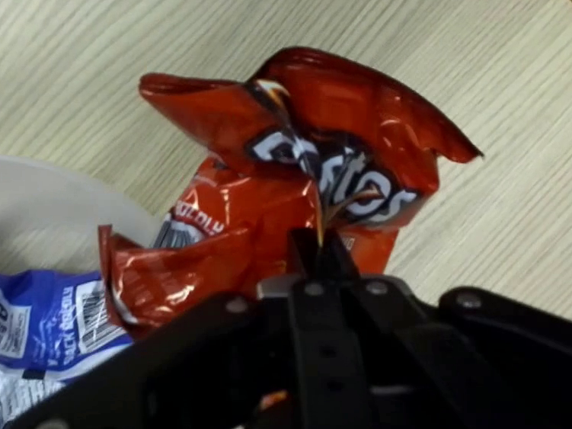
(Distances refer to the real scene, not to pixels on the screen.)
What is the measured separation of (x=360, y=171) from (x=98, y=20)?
0.189 m

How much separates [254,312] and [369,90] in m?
0.084

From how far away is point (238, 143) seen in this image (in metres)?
0.170

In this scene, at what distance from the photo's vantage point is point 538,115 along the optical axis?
1.040ft

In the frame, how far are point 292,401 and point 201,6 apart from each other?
24.4 centimetres

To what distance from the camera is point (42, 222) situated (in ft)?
0.962

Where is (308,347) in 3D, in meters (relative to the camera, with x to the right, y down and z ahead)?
(0.004, 0.024, 0.102)

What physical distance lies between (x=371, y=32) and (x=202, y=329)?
23.1 centimetres

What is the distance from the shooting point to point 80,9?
0.926 ft

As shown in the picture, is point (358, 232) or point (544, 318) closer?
point (544, 318)

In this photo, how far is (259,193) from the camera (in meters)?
0.172

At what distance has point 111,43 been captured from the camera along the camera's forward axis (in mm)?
287

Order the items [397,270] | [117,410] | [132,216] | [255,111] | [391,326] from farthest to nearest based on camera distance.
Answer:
[397,270]
[132,216]
[255,111]
[391,326]
[117,410]

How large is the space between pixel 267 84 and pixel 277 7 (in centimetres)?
14.2

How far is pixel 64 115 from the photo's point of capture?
29.1 centimetres

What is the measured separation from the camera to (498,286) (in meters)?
0.330

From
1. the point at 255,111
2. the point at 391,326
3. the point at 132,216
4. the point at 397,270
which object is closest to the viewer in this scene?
the point at 391,326

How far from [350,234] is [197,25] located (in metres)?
0.165

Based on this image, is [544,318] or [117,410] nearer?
[117,410]

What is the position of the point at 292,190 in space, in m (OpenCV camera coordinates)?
(0.002, -0.007, 0.169)

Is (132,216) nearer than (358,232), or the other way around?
(358,232)

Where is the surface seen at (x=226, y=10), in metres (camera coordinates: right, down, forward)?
(-0.031, -0.107, 0.290)

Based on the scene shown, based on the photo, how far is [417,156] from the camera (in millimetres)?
175
